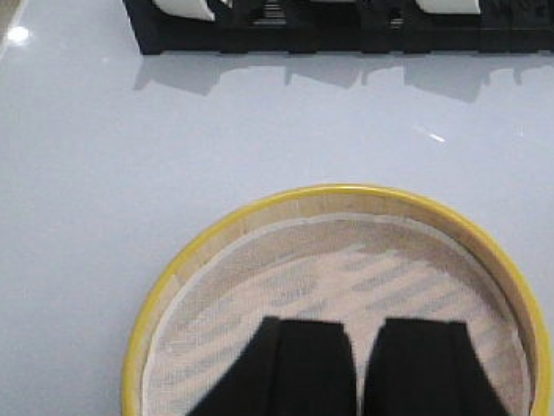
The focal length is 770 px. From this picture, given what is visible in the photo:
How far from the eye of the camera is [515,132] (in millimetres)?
558

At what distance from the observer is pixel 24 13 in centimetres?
70.8

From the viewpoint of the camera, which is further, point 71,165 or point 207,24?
point 207,24

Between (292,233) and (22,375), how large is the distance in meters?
0.184

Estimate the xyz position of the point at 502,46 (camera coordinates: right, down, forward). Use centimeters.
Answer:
(18.1, -13.0, 60.3)

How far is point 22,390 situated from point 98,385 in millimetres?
45

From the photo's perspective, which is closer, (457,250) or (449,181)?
(457,250)

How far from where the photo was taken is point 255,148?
1.910ft

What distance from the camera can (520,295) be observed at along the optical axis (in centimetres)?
40.4

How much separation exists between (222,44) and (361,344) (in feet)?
1.005

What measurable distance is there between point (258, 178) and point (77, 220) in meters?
0.128

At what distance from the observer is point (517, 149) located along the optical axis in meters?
0.548

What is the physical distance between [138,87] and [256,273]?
0.230 m

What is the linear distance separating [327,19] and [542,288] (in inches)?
11.08

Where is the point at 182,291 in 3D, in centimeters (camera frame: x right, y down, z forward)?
(-5.5, 4.9, 46.1)

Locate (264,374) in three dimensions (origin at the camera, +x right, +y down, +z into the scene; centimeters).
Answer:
(-0.2, 2.1, 9.9)

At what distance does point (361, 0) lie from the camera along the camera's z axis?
0.607 meters

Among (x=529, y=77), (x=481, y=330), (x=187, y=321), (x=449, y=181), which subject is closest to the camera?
(x=481, y=330)

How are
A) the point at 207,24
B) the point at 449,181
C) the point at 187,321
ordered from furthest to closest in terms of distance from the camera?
the point at 207,24, the point at 449,181, the point at 187,321

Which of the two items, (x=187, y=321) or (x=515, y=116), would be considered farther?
(x=515, y=116)

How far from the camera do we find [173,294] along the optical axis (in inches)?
17.92

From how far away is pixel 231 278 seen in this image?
0.477 metres

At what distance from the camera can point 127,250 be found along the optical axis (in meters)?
0.539
